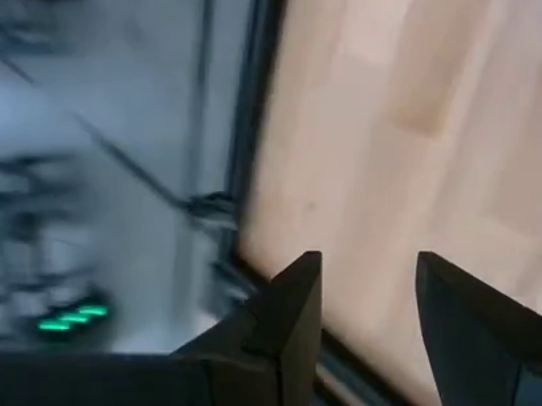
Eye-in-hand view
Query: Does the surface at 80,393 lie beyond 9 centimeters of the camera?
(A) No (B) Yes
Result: (A)
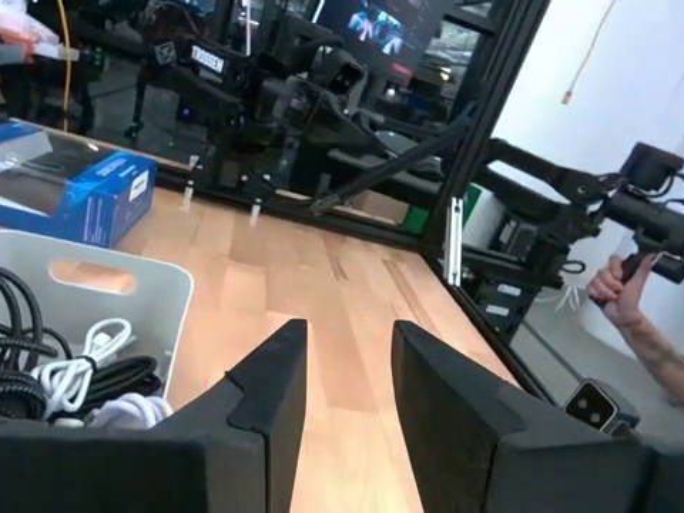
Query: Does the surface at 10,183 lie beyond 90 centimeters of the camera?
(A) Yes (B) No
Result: (B)
